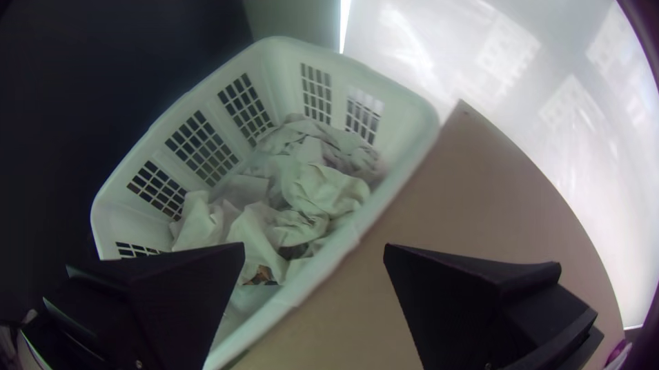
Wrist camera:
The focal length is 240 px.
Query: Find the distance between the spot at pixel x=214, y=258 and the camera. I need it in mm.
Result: About 77 mm from the camera.
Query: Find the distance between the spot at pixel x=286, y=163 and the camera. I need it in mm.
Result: About 513 mm from the camera.
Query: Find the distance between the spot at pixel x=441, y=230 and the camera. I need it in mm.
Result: About 279 mm from the camera.
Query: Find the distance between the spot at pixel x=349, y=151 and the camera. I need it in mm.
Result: About 487 mm from the camera.
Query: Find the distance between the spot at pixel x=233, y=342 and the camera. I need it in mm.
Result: About 201 mm from the camera.
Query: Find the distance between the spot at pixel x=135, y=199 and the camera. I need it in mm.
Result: About 380 mm from the camera.
